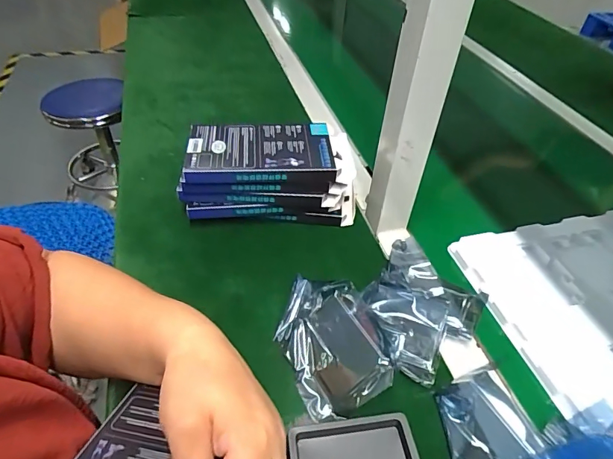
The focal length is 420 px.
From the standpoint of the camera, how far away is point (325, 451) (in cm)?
31.3

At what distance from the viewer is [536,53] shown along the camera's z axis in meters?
0.950

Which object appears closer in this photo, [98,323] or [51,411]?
[51,411]

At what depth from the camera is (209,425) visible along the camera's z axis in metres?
0.220

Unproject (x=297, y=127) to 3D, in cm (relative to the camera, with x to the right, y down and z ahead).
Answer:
(-1.1, -12.4, 51.3)

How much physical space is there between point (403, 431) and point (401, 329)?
0.107 m

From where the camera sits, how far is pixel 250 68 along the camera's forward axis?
84.4 cm

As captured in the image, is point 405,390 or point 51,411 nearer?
point 51,411

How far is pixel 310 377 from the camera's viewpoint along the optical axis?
0.372 metres

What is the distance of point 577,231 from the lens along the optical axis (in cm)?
52.6

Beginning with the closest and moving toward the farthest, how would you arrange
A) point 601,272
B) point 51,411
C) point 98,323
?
1. point 51,411
2. point 98,323
3. point 601,272

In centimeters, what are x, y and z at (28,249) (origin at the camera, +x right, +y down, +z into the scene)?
(-21.7, 1.6, 32.8)

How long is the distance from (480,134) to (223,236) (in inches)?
22.02

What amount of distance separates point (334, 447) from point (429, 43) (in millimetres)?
349

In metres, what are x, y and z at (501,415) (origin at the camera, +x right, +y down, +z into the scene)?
(0.167, 0.159, 0.360)

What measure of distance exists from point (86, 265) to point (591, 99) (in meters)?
0.967

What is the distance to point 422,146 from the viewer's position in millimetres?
442

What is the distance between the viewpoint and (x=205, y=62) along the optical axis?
2.789 ft

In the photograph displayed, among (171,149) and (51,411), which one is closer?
(51,411)

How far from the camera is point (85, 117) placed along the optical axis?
1.411 m

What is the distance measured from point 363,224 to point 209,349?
1.020 ft

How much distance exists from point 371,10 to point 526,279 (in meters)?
1.048

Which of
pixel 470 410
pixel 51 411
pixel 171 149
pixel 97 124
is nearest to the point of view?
pixel 51 411
